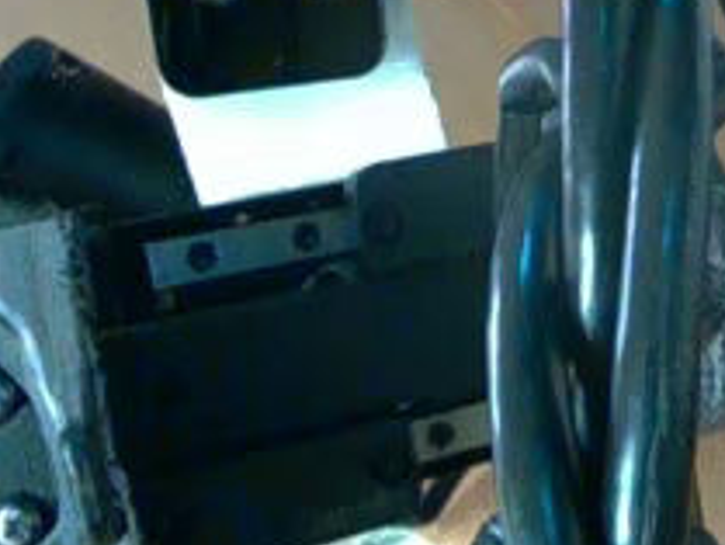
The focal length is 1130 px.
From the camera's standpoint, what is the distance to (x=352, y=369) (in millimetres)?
227

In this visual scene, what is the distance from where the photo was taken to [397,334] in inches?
8.99

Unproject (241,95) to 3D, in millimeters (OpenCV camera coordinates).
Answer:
(-23, -35, 231)

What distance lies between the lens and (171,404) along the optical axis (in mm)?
220

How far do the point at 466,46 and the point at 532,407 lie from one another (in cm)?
83.2

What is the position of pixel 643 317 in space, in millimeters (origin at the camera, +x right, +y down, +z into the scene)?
(19, 3, 76)

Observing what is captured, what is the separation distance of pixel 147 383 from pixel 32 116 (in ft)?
0.338

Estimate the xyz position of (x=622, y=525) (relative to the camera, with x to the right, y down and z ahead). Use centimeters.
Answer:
(1.7, 1.7, 7.4)

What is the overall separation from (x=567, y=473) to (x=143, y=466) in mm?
152

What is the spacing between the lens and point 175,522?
0.708ft

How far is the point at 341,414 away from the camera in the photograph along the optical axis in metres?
0.227

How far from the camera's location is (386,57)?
0.237m

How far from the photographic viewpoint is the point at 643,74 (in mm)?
78

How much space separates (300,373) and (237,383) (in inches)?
0.45

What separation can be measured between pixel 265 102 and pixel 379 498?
0.264ft

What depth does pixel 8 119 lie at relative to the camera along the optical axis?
29.1 cm

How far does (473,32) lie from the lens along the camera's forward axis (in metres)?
0.882
